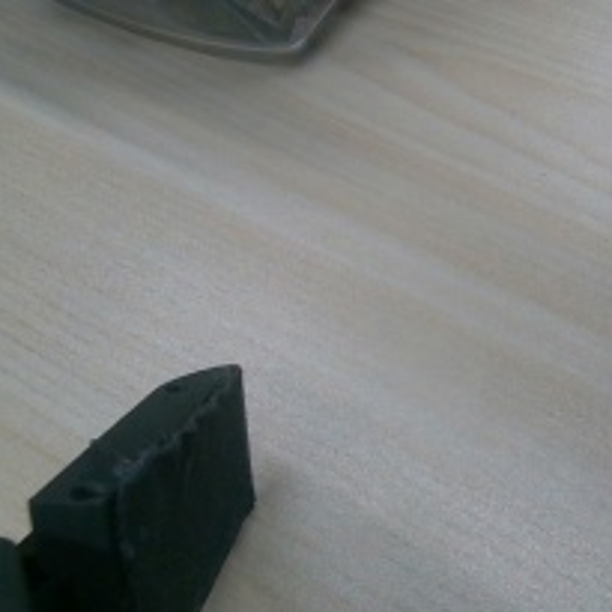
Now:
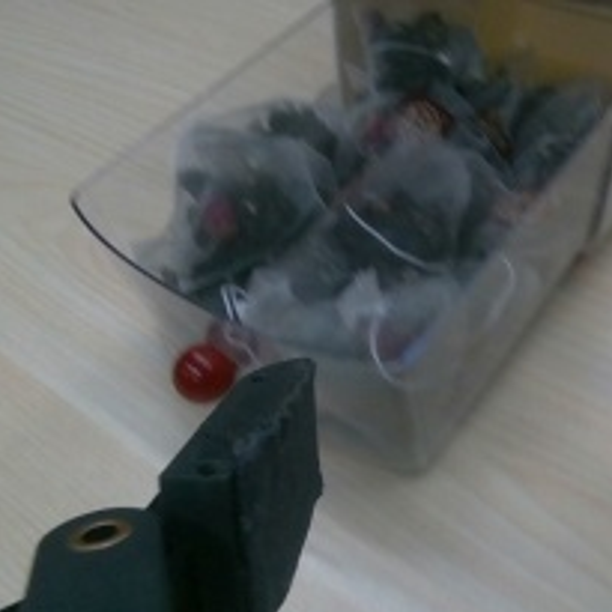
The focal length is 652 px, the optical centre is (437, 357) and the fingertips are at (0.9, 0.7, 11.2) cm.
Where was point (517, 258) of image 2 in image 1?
out of view
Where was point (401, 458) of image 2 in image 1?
[270, 42]
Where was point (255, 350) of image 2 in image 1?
out of view
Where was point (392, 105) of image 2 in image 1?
out of view
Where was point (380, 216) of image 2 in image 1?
out of view
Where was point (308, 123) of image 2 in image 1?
out of view
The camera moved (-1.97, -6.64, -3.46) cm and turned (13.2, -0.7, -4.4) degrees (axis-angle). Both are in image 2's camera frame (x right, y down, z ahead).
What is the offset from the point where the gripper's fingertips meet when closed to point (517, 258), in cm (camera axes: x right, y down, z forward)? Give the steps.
Same point in image 1: out of view, so can't triangulate
Depth by eye: about 19.1 cm
Right of the camera = (x - centre x) * depth / focal length = (517 - 437) * 19.1 / 652 = 2.3 cm
Down from the camera = (y - centre y) * depth / focal length = (258 - 357) * 19.1 / 652 = -2.9 cm
From the fingertips = (right, down, depth) - fingertips = (2.3, -2.9, 19.1) - (0.9, 0.7, 11.2) = (1.4, -3.6, 7.9) cm
If I closed now, would that point be between the fingertips? no
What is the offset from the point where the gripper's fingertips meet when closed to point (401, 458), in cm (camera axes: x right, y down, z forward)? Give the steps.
Same point in image 1: (270, 42)
Lens distortion: small
With the camera's turn undone = (270, 42) rotated by (-13.2, 0.7, 4.4) degrees = (308, 202)
Shift in y = 202 - 458 = -256 px
Pixels from centre = 202 - 357 = -155 px
Depth = (focal length * move down - pixels from centre * move ahead) / shift = (652 * (-6.64) - (-155) * (-3.46)) / (-256) = (-4329.28 - 536.3) / (-256) = -4865.58 / (-256) = 19.0 cm
Right of the camera = (x - centre x) * depth / focal length = (401 - 437) * 19.0 / 652 = -1.0 cm
Down from the camera = (y - centre y) * depth / focal length = (458 - 357) * 19.0 / 652 = 2.9 cm
From the fingertips = (right, down, depth) - fingertips = (-1.0, 2.9, 19.0) - (0.9, 0.7, 11.2) = (-1.9, 2.2, 7.8) cm
If I closed now, would that point be between the fingertips? no
